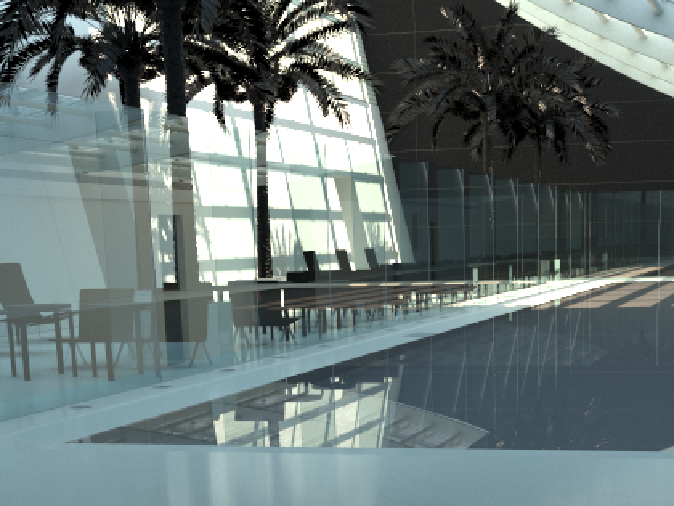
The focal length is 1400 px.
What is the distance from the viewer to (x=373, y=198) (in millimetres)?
21963

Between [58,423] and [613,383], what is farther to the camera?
[613,383]

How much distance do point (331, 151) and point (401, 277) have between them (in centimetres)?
399

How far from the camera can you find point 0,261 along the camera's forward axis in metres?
11.7

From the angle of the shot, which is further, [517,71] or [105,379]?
[517,71]

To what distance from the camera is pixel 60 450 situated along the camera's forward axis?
9.69 m

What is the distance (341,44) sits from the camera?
4623cm

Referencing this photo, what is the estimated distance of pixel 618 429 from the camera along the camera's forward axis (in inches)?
402

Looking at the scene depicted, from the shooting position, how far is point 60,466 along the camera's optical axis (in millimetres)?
8955

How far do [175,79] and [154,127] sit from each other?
3.41 metres

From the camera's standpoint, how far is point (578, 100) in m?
36.5

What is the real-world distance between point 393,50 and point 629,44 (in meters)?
15.7

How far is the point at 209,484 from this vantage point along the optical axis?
809 centimetres

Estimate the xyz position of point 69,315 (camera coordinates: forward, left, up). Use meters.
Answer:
(12.71, 2.36, -0.57)

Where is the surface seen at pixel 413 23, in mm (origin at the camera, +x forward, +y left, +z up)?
(48339, -2522, 7206)

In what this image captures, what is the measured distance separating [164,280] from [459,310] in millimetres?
13405

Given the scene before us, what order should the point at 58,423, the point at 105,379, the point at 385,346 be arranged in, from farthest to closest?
the point at 385,346 > the point at 105,379 > the point at 58,423

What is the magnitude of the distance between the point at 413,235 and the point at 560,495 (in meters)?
16.9

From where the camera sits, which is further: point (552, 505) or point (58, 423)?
point (58, 423)

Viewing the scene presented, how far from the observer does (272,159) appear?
1781 cm

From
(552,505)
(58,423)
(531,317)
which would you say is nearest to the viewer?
(552,505)

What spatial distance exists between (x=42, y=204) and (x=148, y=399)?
1.98 meters

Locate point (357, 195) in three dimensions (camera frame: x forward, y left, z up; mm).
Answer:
(21171, -301, 796)
